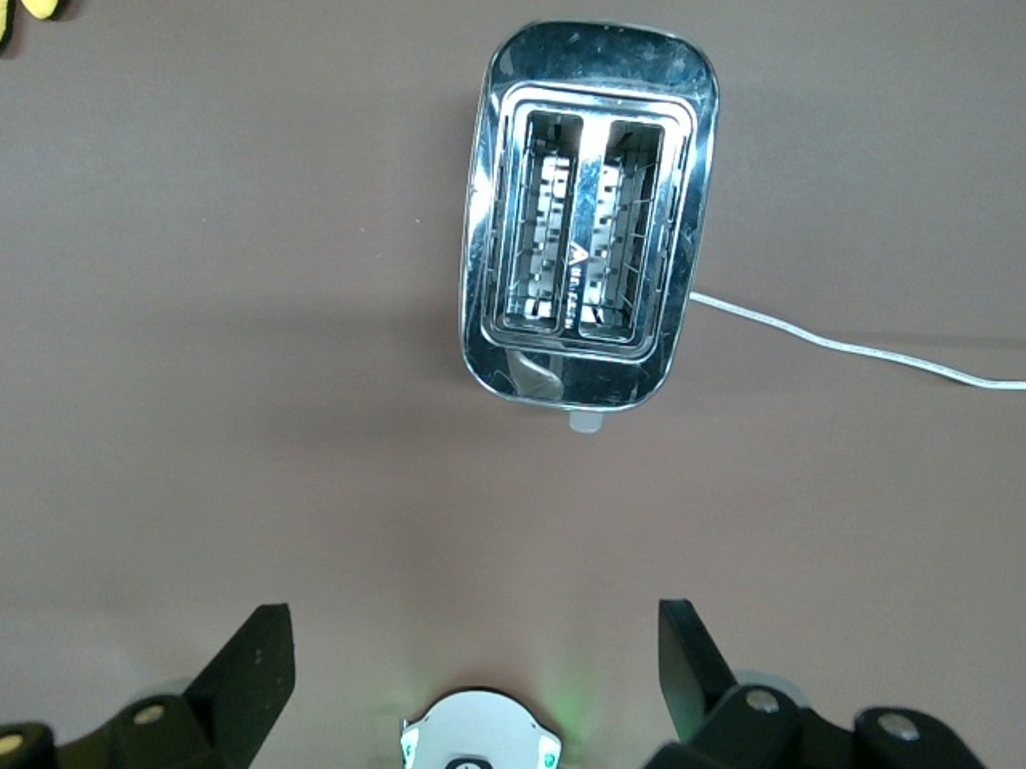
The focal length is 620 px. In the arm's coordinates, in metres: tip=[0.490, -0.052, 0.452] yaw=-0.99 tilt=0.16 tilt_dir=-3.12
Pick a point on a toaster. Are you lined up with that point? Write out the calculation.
Toaster: at (587, 217)
Spot straight below the gripper: (530, 374)
Gap right in the image ≈ 0.037 m
Gap up in the image ≈ 0.105 m
Image right, in the arm's axes = (cos(yaw), sin(yaw)) = (cos(-0.99), sin(-0.99)) = (0.549, -0.836)
Image up, in the arm's axes = (-sin(yaw), cos(yaw)) = (0.836, 0.549)
Move = gap right · image right + gap up · image up = 0.037 · (0.549, -0.836) + 0.105 · (0.836, 0.549) = (0.108, 0.027) m
New position = tip + move = (0.490, -0.052) + (0.108, 0.027) = (0.598, -0.025) m
Length of the move = √(0.108² + 0.027²) = 0.111 m
Lined up (within 0.02 m)? 0.111 ≥ 0.02, so no
